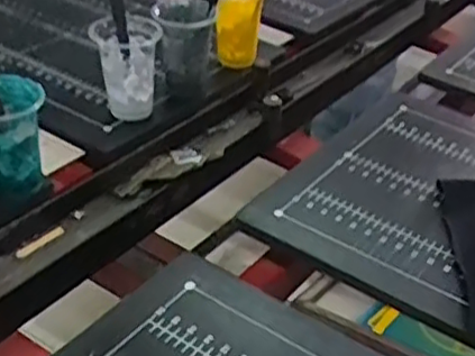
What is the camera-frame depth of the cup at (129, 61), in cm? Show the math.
Edge pixels: (128, 13), (128, 122)
Physical span parallel to the image plane: about 14.6 cm
Span in the image = 122 - 13 = 109 px
Focal length: about 730 px
Depth = focal length * physical span / span in the image = 730 * 14.6 / 109 = 97.8 cm
